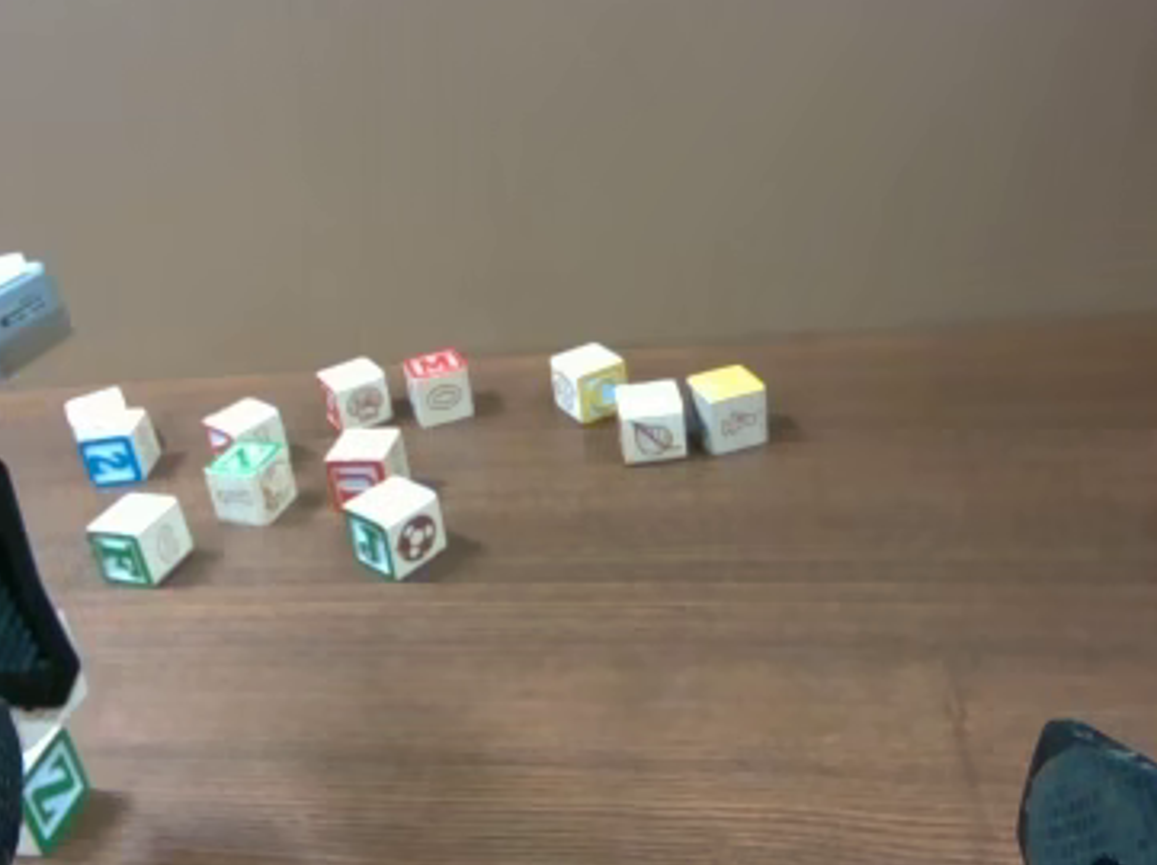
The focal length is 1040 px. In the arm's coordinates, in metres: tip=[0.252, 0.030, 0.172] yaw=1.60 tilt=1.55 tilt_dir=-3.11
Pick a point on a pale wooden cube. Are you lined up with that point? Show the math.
Pale wooden cube: at (392, 514)
Going straight down, the gripper lands: below the picture
Error right in the picture ≈ -0.078 m
Error up in the picture ≈ 0.304 m
Picture right, in the arm's axes = (cos(yaw), sin(yaw)) = (cos(1.60), sin(1.60)) = (-0.029, 1.000)
Picture up, in the arm's axes = (-sin(yaw), cos(yaw)) = (-1.000, -0.029)
Move = error right * picture right + error up * picture up = -0.078 * (-0.029, 1.000) + 0.304 * (-1.000, -0.029) = (-0.302, -0.087) m
New position = tip + move = (0.252, 0.030) + (-0.302, -0.087) = (-0.050, -0.057) m
Length of the move = sqrt((-0.302)^2 + (-0.087)^2) = 0.314 m
Lined up (within 0.02 m)? 0.314 >= 0.02, so no
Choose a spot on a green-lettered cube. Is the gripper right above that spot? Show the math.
Green-lettered cube: at (251, 482)
Going straight down, the gripper lands: below the picture
Error right in the picture ≈ -0.154 m
Error up in the picture ≈ 0.355 m
Picture right, in the arm's axes = (cos(yaw), sin(yaw)) = (cos(1.60), sin(1.60)) = (-0.029, 1.000)
Picture up, in the arm's axes = (-sin(yaw), cos(yaw)) = (-1.000, -0.029)
Move = error right * picture right + error up * picture up = -0.154 * (-0.029, 1.000) + 0.355 * (-1.000, -0.029) = (-0.351, -0.164) m
New position = tip + move = (0.252, 0.030) + (-0.351, -0.164) = (-0.099, -0.134) m
Length of the move = sqrt((-0.351)^2 + (-0.164)^2) = 0.387 m
Lined up (within 0.02 m)? 0.387 >= 0.02, so no
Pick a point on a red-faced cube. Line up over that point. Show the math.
Red-faced cube: at (363, 456)
Going straight down, the gripper lands: below the picture
Error right in the picture ≈ -0.098 m
Error up in the picture ≈ 0.355 m
Picture right, in the arm's axes = (cos(yaw), sin(yaw)) = (cos(1.60), sin(1.60)) = (-0.029, 1.000)
Picture up, in the arm's axes = (-sin(yaw), cos(yaw)) = (-1.000, -0.029)
Move = error right * picture right + error up * picture up = -0.098 * (-0.029, 1.000) + 0.355 * (-1.000, -0.029) = (-0.352, -0.108) m
New position = tip + move = (0.252, 0.030) + (-0.352, -0.108) = (-0.100, -0.078) m
Length of the move = sqrt((-0.352)^2 + (-0.108)^2) = 0.368 m
Lined up before moving (within 0.02 m)? 0.368 >= 0.02, so no
